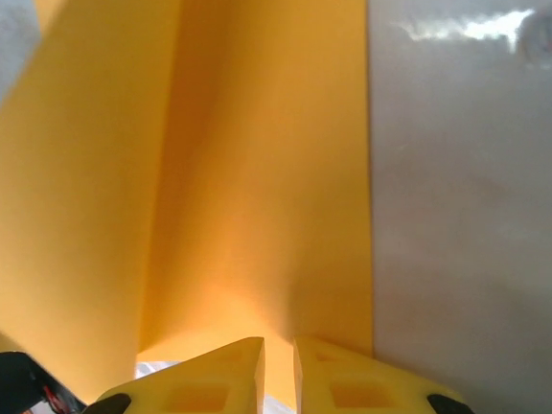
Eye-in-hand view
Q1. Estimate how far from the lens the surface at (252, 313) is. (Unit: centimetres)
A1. The depth is 9.6cm.

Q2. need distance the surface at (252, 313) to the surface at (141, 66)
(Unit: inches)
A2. It's about 2.6in.

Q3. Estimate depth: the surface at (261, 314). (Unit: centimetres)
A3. Roughly 9.3cm from the viewpoint.

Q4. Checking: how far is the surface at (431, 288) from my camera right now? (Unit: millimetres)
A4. 64mm.

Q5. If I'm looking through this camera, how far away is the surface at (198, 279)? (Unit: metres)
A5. The surface at (198, 279) sits about 0.105m away.

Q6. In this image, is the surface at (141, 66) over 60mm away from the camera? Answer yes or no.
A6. Yes.

